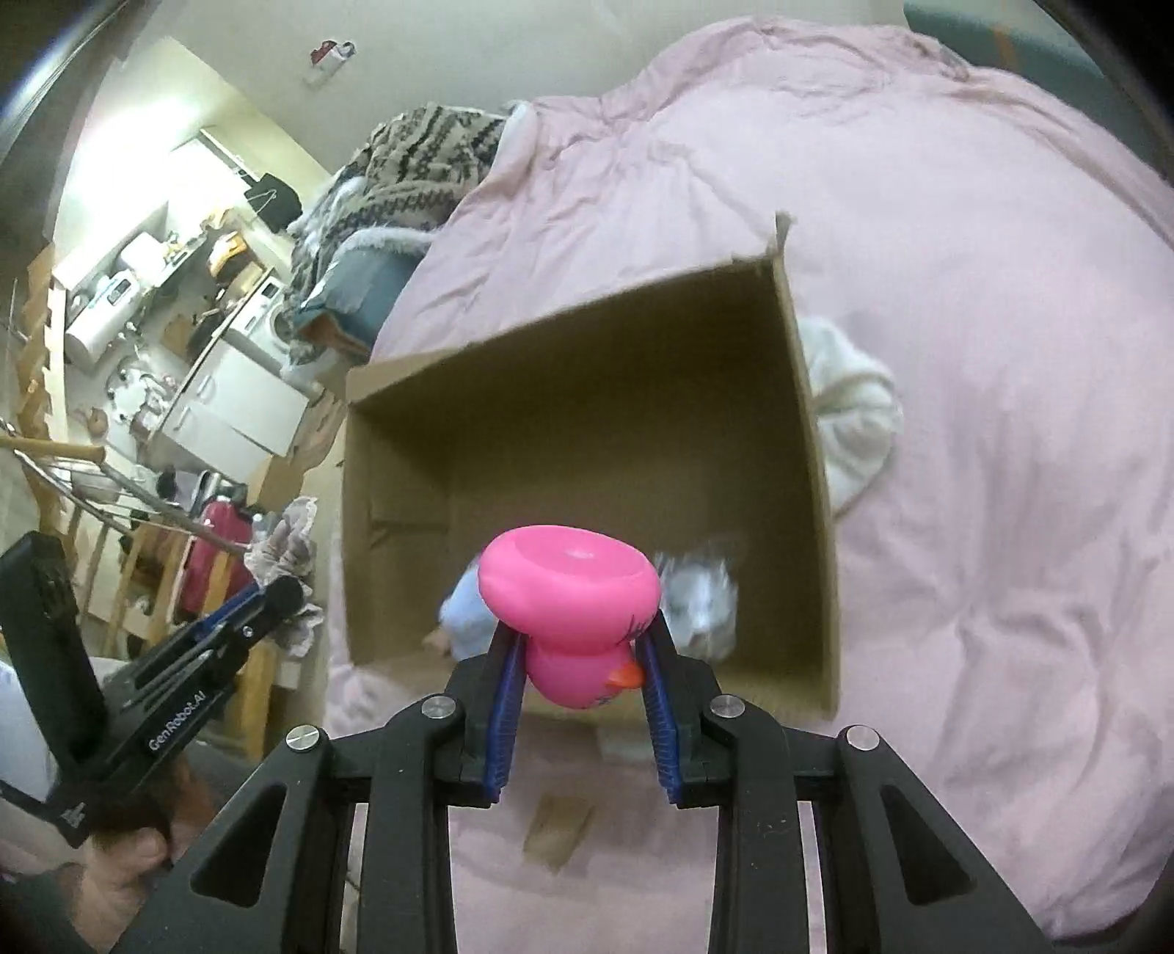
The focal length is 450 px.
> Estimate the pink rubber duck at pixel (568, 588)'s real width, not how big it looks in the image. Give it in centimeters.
3.4 centimeters
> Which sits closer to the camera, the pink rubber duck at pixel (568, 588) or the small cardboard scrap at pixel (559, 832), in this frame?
the pink rubber duck
